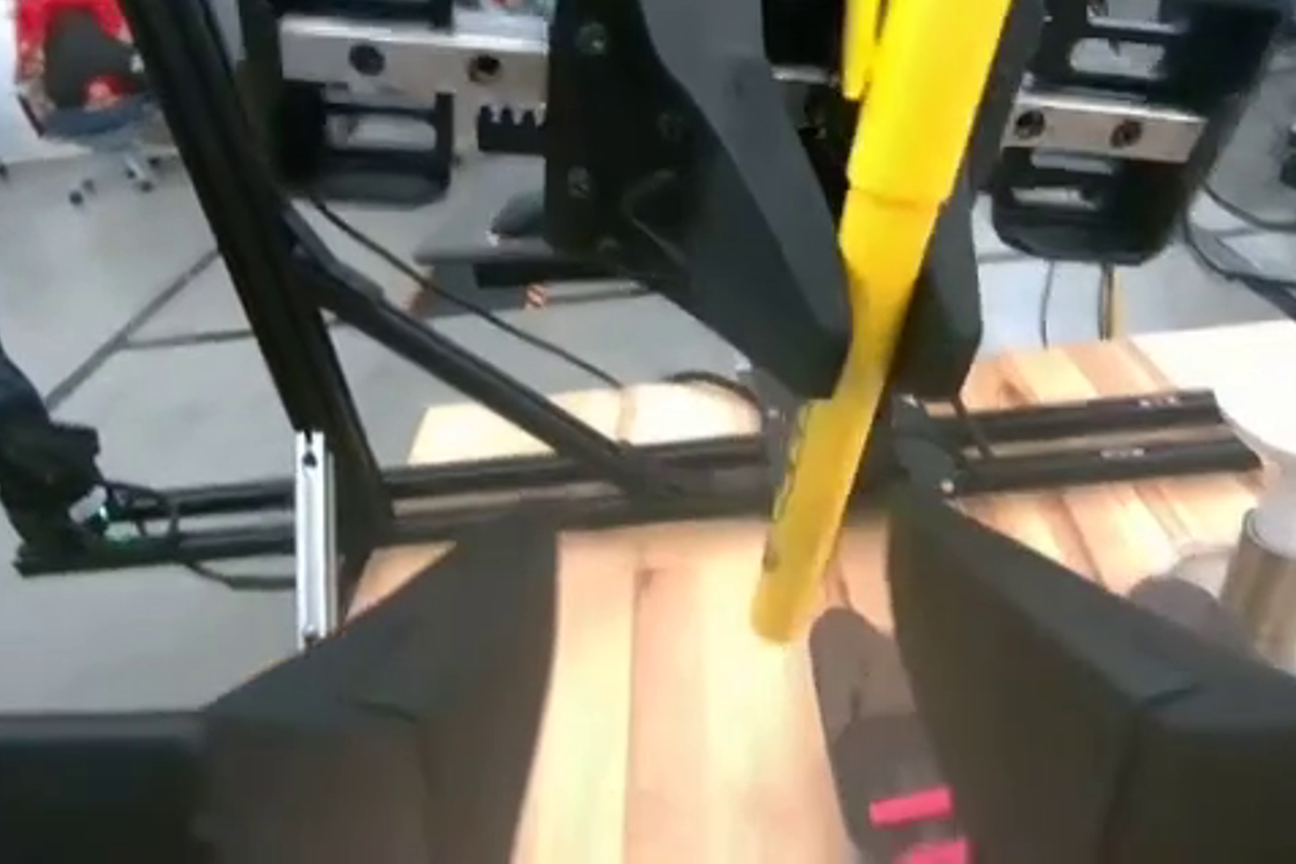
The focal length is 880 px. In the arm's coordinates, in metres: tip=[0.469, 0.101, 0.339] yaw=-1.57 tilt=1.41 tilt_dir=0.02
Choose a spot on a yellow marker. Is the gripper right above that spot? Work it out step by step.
Yellow marker: at (919, 66)
Where the gripper would land: below the picture
Error right in the picture ≈ 0.025 m
Error up in the picture ≈ 0.009 m
Picture right, in the arm's axes = (cos(yaw), sin(yaw)) = (cos(-1.57), sin(-1.57)) = (0.001, -1.000)
Picture up, in the arm's axes = (-sin(yaw), cos(yaw)) = (1.000, 0.001)
Move = error right × picture right + error up × picture up = 0.025 × (0.001, -1.000) + 0.009 × (1.000, 0.001) = (0.009, -0.025) m
Target = tip + move = (0.469, 0.101) + (0.009, -0.025) = (0.478, 0.076) m
Length of the move = √(0.009² + (-0.025)²) = 0.027 m
Lined up (within 0.02 m)? 0.027 ≥ 0.02, so no
